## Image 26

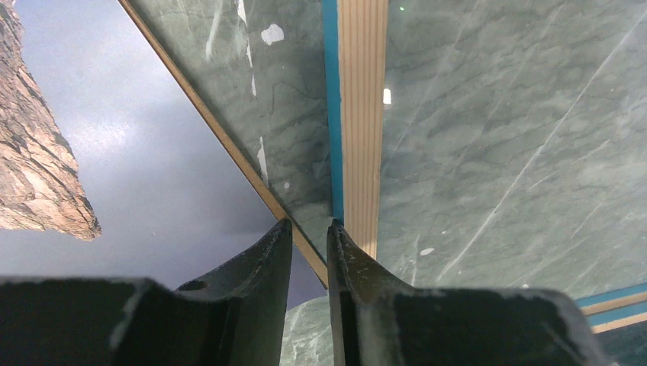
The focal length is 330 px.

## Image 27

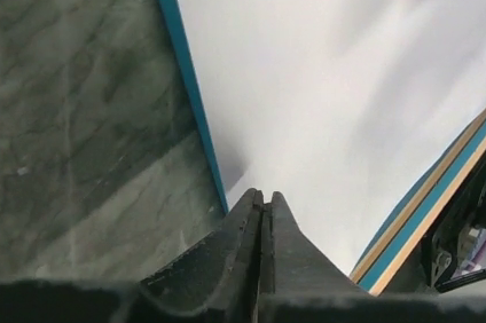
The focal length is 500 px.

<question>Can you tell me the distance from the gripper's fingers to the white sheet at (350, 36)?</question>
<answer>Around 10.8 centimeters</answer>
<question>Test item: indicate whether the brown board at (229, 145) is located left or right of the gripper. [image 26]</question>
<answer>Left</answer>
